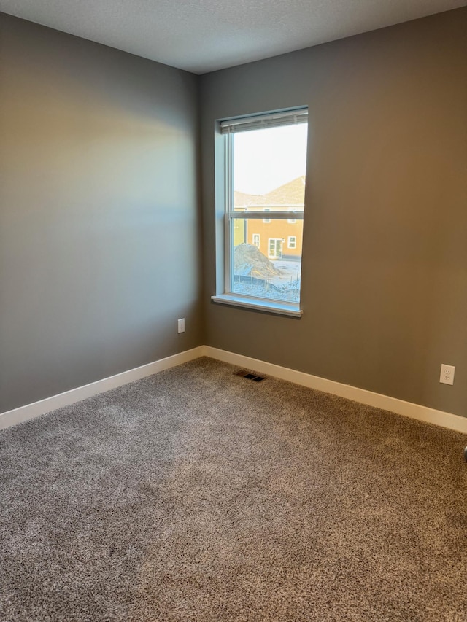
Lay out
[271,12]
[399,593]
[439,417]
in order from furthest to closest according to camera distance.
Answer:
1. [439,417]
2. [271,12]
3. [399,593]

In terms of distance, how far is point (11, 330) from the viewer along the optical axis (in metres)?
2.46

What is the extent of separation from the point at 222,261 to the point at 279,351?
96 cm

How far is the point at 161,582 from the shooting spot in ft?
4.75

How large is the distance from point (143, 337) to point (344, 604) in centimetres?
231

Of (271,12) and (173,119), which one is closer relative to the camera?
(271,12)

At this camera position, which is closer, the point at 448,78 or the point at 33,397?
the point at 448,78

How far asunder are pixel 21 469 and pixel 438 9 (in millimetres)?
3238

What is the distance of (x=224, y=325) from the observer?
3.60m

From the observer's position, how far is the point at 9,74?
7.41 feet

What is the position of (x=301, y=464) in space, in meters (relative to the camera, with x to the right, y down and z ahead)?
(0.36, 0.81, 2.15)

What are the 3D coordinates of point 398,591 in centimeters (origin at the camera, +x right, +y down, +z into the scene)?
(57, 98, 142)

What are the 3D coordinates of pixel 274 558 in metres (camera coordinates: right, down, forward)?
(0.16, 0.95, 1.55)

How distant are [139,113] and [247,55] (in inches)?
33.8

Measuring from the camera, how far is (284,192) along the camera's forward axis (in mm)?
3100

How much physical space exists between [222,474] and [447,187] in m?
2.01

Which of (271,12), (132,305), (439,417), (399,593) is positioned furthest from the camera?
(132,305)

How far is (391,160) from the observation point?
2.48 m

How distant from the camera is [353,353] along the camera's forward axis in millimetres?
2852

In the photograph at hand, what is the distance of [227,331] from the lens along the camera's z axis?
11.8 feet

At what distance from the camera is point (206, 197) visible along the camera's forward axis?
3484mm

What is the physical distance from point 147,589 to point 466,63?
2853mm

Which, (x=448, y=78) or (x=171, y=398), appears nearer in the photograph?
(x=448, y=78)
